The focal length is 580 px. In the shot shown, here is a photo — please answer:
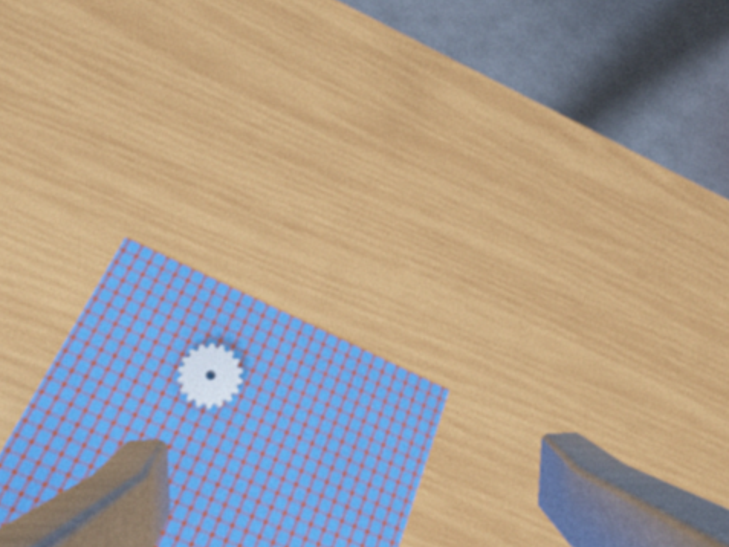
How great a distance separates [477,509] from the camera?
0.421m

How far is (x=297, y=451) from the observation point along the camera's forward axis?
38.9cm

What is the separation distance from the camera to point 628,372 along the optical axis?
1.633 feet

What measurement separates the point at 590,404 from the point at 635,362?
6.0 cm

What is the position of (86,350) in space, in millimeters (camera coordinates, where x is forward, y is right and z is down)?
(364, -180, 50)

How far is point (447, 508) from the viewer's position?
414 mm

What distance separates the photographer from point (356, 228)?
45.6 centimetres

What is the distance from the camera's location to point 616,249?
0.532 metres

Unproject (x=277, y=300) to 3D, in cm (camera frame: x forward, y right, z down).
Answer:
(41.8, -6.3, 2.0)

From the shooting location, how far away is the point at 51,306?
1.205ft

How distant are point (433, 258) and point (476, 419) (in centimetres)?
12.8

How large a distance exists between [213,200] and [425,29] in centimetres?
123.5

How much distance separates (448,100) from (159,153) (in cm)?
25.2

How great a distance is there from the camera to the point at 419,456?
0.416 m
